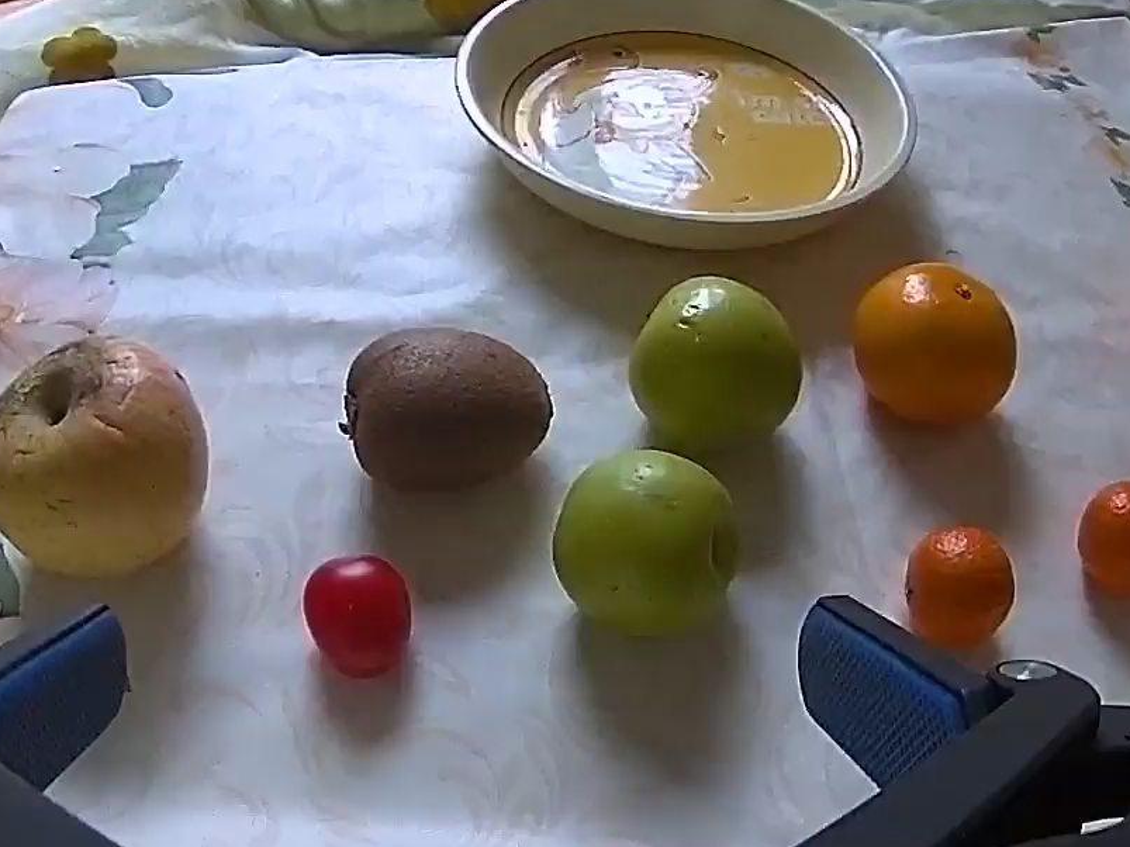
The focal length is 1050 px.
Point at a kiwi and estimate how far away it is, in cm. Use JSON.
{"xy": [448, 407], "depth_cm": 30.4}
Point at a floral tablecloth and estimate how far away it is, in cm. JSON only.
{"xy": [318, 231], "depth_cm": 40.8}
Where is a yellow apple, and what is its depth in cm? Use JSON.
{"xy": [90, 456], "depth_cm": 26.6}
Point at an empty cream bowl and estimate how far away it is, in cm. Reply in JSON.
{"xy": [684, 106], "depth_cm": 45.2}
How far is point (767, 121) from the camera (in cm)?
44.3
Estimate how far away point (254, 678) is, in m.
0.28
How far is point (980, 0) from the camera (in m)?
0.88
